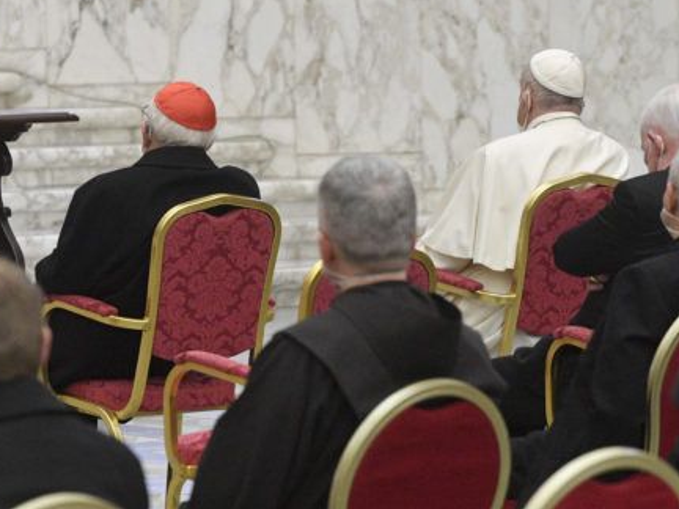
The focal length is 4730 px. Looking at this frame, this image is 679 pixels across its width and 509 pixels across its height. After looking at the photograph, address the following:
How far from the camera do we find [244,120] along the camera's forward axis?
22.1 metres

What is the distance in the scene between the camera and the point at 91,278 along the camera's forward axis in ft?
38.7

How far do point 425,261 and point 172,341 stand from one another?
0.68 metres

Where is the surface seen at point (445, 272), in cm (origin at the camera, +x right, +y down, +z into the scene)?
(28, 5, 1267)

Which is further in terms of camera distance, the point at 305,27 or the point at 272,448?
the point at 305,27

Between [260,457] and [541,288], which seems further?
[541,288]

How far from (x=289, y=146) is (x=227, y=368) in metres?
12.3

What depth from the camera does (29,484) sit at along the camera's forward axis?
18.4ft

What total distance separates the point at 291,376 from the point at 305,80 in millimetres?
15122

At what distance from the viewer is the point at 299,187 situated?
2161 centimetres

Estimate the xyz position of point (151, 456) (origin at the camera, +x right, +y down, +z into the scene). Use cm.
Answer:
(-57, 61, 1426)

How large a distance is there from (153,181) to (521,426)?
153 centimetres

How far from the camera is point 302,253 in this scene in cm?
2131

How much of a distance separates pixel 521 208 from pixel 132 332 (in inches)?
65.6

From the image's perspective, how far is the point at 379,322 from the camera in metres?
7.18

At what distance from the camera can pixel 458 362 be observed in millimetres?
7504

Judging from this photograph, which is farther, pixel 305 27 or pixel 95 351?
pixel 305 27

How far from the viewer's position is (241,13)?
21983 millimetres

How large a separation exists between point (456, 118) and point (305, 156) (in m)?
0.73

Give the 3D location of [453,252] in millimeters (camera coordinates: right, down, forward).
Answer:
(314, -6, 13027)

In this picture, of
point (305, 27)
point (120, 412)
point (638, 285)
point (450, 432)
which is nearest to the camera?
point (450, 432)

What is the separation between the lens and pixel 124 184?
11859 mm

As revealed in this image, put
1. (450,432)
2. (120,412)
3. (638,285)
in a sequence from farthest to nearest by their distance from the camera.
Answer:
(120,412), (638,285), (450,432)
